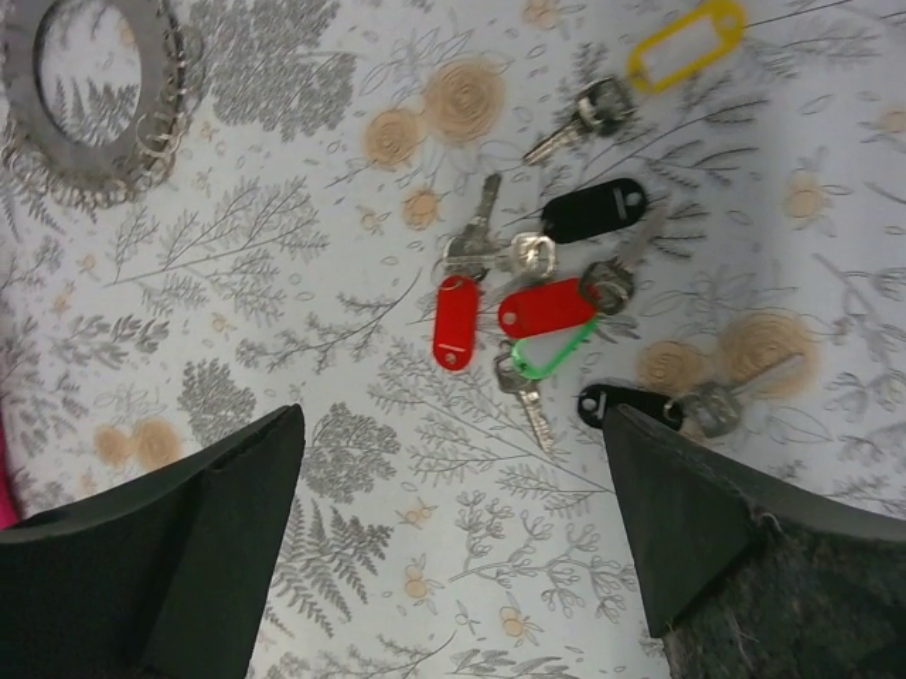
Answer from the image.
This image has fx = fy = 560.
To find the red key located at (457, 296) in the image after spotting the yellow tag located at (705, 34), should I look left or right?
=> left
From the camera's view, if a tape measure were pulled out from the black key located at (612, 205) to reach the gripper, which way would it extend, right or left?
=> left
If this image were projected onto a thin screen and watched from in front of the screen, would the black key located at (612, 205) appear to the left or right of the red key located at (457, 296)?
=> right
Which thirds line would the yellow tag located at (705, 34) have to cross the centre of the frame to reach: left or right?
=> left
